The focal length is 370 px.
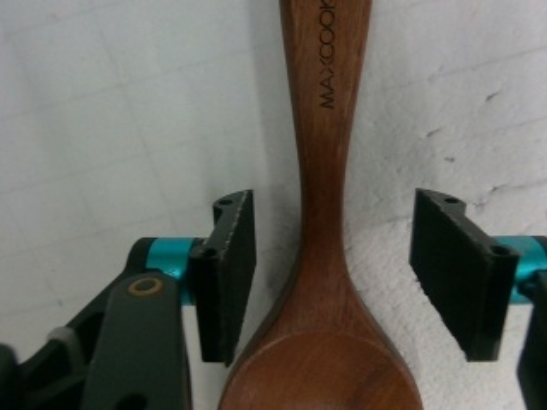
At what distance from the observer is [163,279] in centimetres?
6.9

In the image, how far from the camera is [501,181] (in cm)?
11.2

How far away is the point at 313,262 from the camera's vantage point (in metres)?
0.092

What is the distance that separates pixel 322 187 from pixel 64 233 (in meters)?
0.085

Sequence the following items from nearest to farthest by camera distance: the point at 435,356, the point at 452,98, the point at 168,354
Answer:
1. the point at 168,354
2. the point at 452,98
3. the point at 435,356

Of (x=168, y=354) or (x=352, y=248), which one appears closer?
(x=168, y=354)

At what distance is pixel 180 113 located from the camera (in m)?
0.107

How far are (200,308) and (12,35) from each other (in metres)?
0.090

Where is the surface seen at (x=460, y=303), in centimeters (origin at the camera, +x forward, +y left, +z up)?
(7.3, -3.8, -2.0)

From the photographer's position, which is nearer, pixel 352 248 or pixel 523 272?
pixel 523 272

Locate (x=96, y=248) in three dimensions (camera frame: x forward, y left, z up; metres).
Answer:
(0.121, 0.056, -0.014)

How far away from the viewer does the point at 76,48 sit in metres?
0.102

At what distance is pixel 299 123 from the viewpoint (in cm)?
8.3

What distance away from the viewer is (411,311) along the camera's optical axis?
0.127 metres

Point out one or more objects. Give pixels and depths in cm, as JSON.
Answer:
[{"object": "spoon", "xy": [325, 282], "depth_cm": 9.2}]

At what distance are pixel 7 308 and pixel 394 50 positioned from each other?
148mm

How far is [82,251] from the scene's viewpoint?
0.400 ft

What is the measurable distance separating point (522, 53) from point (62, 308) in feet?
0.537
